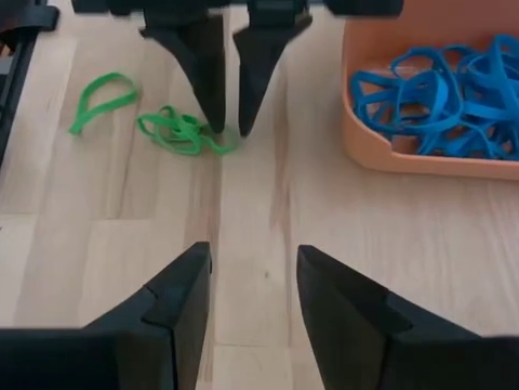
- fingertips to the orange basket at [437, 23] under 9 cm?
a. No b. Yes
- a. No
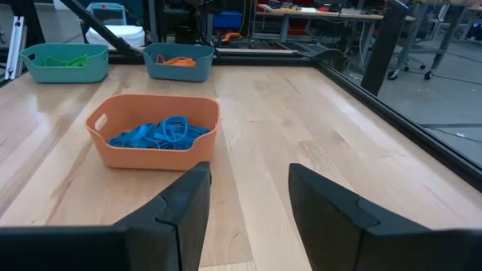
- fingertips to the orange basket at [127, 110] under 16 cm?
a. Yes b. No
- b. No
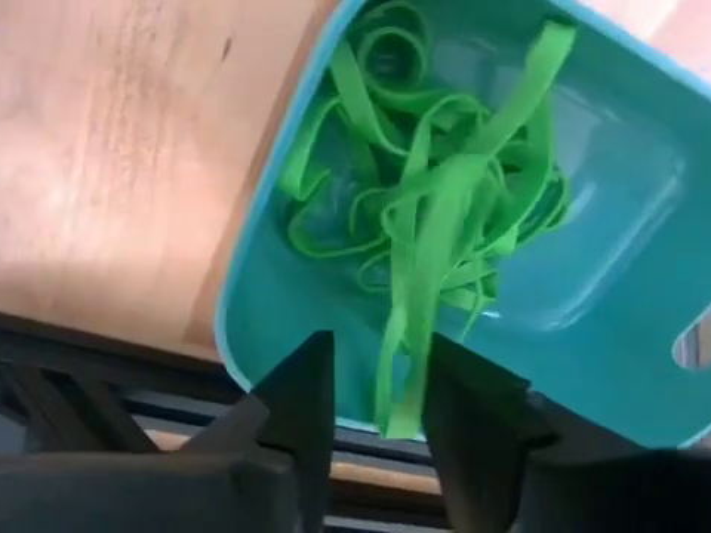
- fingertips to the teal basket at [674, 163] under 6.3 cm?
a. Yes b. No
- b. No
